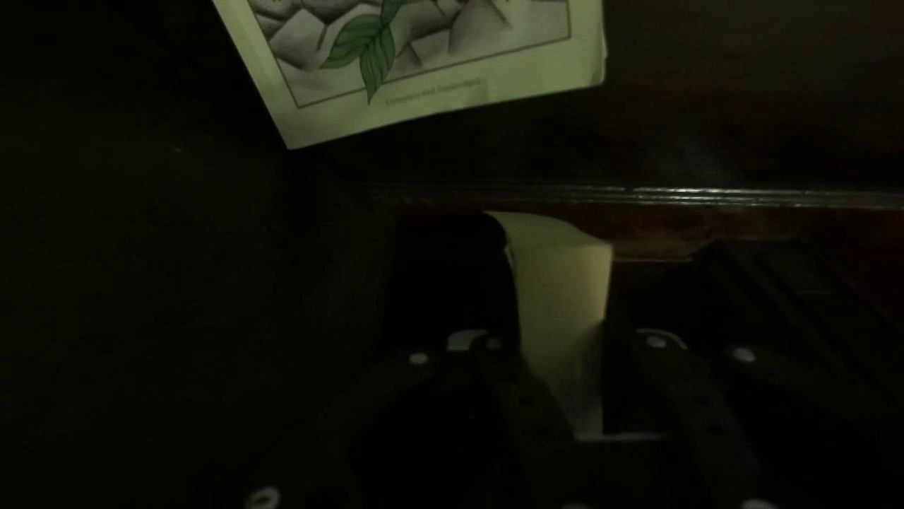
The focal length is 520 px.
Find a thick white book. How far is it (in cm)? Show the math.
Pixel: (362, 64)
Opposite edges: (250, 74), (604, 74)
Span in the image = 604 - 250 = 354 px
Real span ≈ 12.6 cm
Depth = focal length · real span / span in the image = 520 · 12.6 / 354 = 18.5 cm
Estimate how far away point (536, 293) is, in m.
0.14
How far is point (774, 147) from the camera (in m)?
0.23
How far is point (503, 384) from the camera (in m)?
0.10
